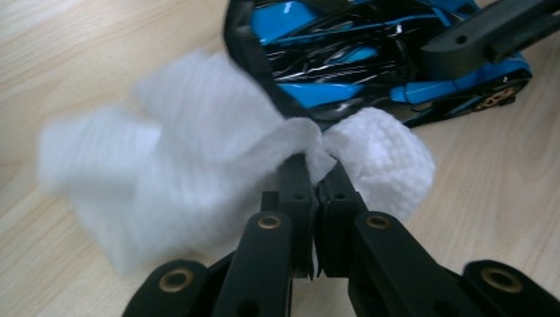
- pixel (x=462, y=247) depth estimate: 11.7 cm
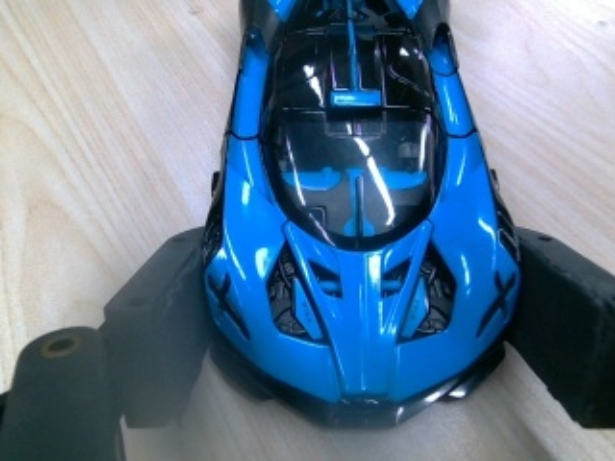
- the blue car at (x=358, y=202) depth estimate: 9.0 cm
